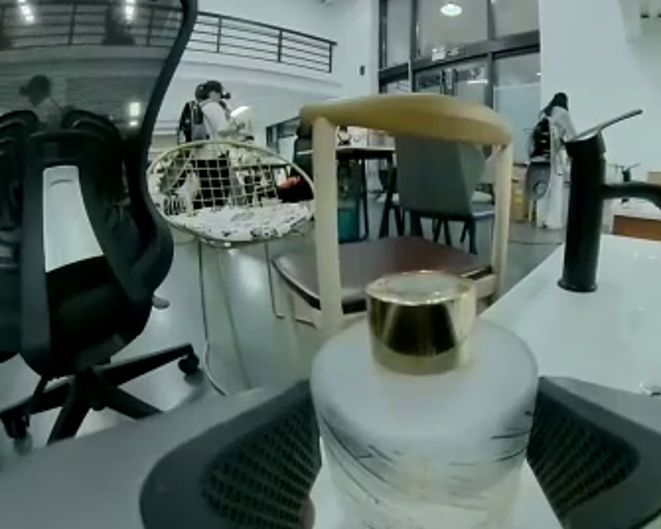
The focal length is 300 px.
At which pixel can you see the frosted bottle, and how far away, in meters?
(421, 460), 0.058 meters

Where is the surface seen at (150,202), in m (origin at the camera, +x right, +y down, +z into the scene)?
(-0.408, -0.129, 0.660)

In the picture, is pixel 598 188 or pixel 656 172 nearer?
pixel 598 188

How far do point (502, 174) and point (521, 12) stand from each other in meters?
4.647

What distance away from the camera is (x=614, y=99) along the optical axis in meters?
2.034

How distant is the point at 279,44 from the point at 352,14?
1.636 m

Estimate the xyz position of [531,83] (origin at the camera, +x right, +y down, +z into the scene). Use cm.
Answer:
(260.9, -252.7, 299.8)

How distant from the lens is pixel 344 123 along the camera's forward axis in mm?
332

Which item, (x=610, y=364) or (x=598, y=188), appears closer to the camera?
(x=610, y=364)

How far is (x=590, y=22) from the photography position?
1.927m

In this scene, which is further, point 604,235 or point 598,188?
point 604,235

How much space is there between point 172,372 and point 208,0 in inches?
228.76

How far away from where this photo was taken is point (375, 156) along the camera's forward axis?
1976 mm

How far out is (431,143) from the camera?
1.069 meters

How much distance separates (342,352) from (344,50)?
22.420 ft

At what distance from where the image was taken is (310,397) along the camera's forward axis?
79 mm

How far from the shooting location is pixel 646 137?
1.866 meters

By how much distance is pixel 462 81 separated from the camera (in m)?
3.820
